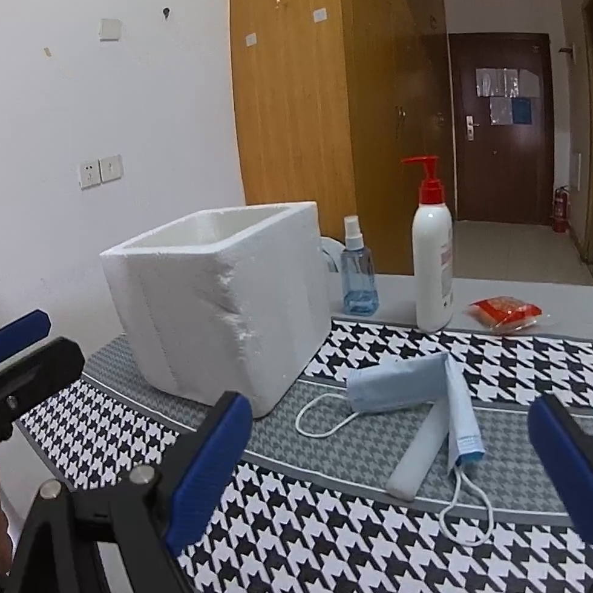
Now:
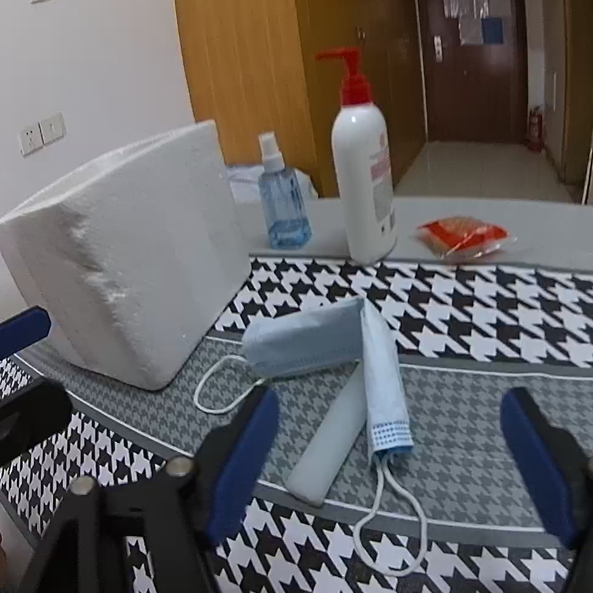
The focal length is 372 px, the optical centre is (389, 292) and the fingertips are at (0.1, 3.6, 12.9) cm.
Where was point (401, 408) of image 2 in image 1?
[476, 427]
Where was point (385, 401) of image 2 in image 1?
[466, 421]
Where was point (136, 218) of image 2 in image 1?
[264, 275]
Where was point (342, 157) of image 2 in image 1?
[419, 245]
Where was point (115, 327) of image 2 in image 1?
[238, 360]
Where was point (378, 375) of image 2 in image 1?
[460, 404]
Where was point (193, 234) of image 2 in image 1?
[298, 294]
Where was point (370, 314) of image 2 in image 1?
[452, 365]
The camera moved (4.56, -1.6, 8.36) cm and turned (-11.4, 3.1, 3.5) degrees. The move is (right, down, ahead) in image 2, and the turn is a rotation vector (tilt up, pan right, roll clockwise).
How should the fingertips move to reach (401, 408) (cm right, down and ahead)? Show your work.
In image 1: (476, 427)
Lens distortion: too large to triangulate
Depth by eye ≈ 17.6 cm
Right of the camera = (x - centre x) × depth / focal length = (401 - 389) × 17.6 / 372 = 0.6 cm
Down from the camera = (y - centre y) × depth / focal length = (408 - 292) × 17.6 / 372 = 5.5 cm
Offset = (right, down, depth) - fingertips = (0.6, 5.5, 17.6) - (0.1, 3.6, 12.9) = (0.5, 1.9, 4.7) cm
Between the fingers? no
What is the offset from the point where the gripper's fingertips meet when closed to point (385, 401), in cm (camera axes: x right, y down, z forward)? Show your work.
In image 1: (466, 421)
Lens distortion: too large to triangulate
Depth by eye ≈ 17.6 cm
Right of the camera = (x - centre x) × depth / focal length = (385 - 389) × 17.6 / 372 = -0.2 cm
Down from the camera = (y - centre y) × depth / focal length = (401 - 292) × 17.6 / 372 = 5.2 cm
Offset = (right, down, depth) - fingertips = (-0.2, 5.2, 17.6) - (0.1, 3.6, 12.9) = (-0.3, 1.6, 4.7) cm
Between the fingers? no
